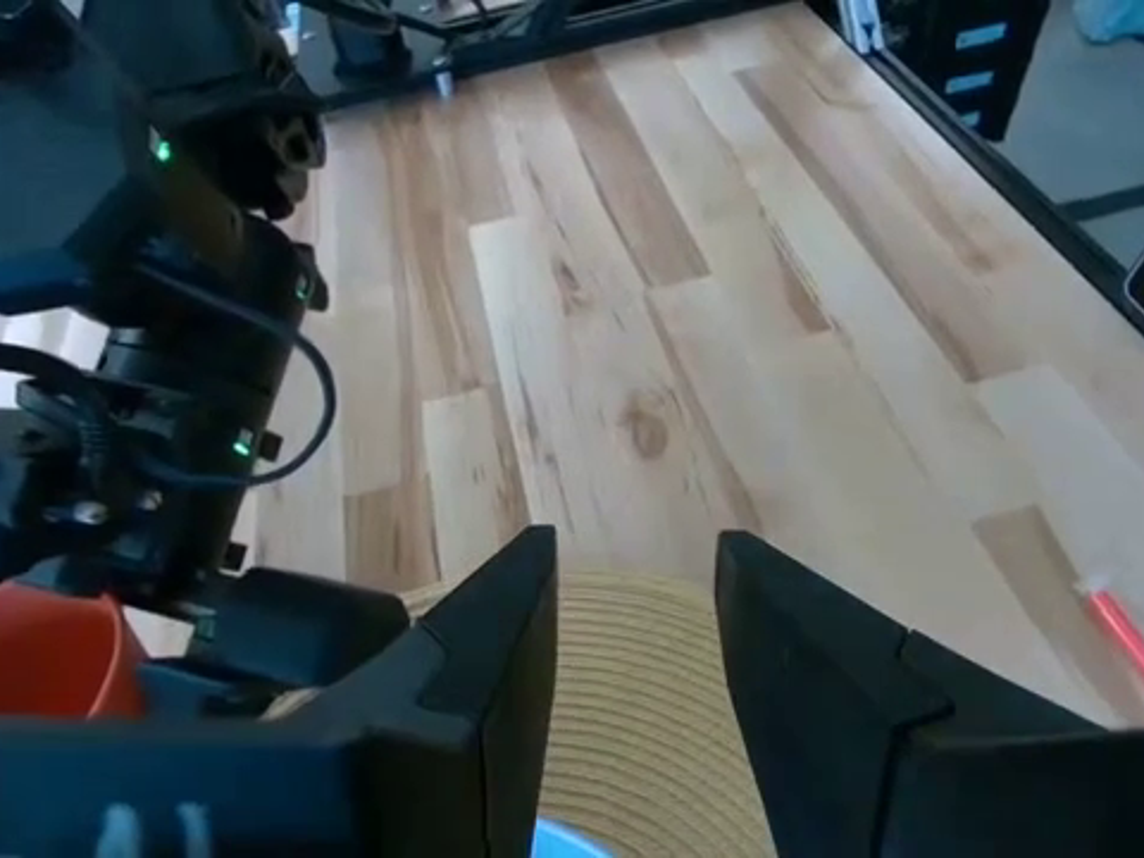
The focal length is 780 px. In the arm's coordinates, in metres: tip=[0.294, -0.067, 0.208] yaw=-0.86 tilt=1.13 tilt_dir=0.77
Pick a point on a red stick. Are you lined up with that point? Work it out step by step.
Red stick: at (1135, 656)
Spot straight below the gripper: below the image
Offset right in the image: about 0.177 m
Offset up in the image: about 0.083 m
Image right, in the arm's axes = (cos(yaw), sin(yaw)) = (cos(-0.86), sin(-0.86)) = (0.652, -0.758)
Image up, in the arm's axes = (-sin(yaw), cos(yaw)) = (0.758, 0.652)
Move = offset right * image right + offset up * image up = 0.177 * (0.652, -0.758) + 0.083 * (0.758, 0.652) = (0.178, -0.080) m
Target = tip + move = (0.294, -0.067) + (0.178, -0.080) = (0.472, -0.147) m
Length of the move = sqrt(0.178^2 + (-0.080)^2) = 0.195 m
Lined up (within 0.02 m)? 0.195 >= 0.02, so no
